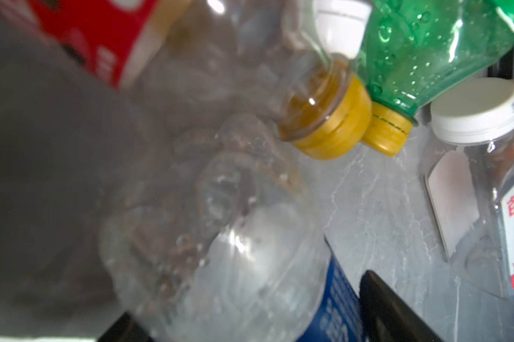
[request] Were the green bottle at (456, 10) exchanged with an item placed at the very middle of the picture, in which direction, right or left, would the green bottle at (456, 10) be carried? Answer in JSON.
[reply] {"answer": "left"}
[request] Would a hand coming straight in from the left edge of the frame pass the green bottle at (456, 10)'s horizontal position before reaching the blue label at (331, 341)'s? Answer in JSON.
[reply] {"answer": "no"}
